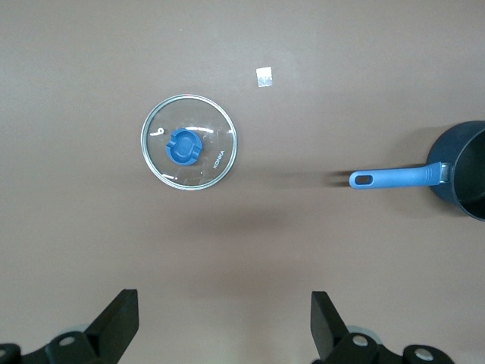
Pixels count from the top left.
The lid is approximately 6.7 in in width.
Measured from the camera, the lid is 19.2 in away.
